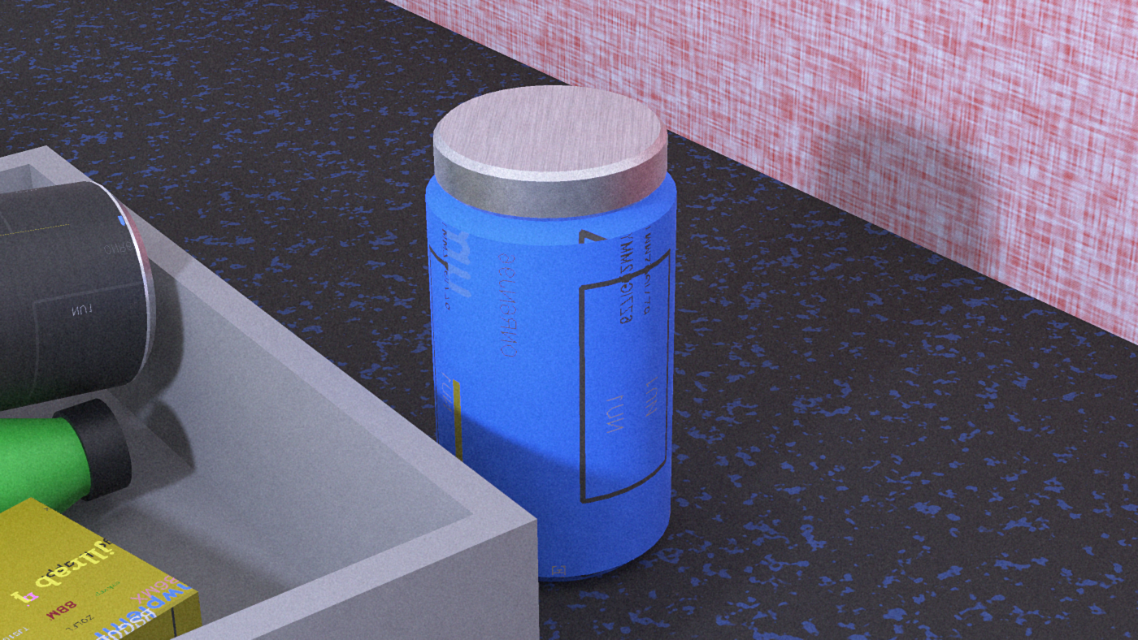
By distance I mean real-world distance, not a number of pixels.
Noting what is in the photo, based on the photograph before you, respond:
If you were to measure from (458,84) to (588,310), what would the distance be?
1.403 ft

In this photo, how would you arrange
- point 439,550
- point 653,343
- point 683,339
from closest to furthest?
point 439,550 → point 653,343 → point 683,339

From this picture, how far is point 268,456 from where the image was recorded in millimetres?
613

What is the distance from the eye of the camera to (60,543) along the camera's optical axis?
57.9 cm

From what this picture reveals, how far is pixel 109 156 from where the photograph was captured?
0.901 m

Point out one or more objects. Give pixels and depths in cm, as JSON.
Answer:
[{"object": "jar", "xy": [558, 314], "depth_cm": 56.5}]

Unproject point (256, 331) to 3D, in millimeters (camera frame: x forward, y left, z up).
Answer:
(601, 93, -4)

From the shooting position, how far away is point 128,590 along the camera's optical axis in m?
0.558

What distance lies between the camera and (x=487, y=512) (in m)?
0.515

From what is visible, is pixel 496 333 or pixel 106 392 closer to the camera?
pixel 496 333

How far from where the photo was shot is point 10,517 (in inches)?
23.25

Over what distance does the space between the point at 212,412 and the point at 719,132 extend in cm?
33.2

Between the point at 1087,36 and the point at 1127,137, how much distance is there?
0.128ft

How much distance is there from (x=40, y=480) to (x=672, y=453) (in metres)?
0.207

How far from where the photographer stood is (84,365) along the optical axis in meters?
0.614

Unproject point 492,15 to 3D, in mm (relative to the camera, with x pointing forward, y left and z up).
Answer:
(1006, 38, 152)

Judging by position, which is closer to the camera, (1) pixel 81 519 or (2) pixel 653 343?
(2) pixel 653 343

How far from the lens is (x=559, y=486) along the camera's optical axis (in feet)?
1.943
